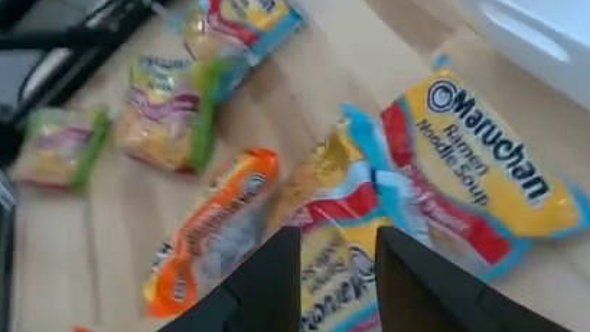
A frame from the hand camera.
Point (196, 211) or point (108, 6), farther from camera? Point (108, 6).
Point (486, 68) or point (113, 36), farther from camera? Point (113, 36).
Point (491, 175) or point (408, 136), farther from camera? Point (408, 136).
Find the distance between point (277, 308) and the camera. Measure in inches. 2.7 inches.
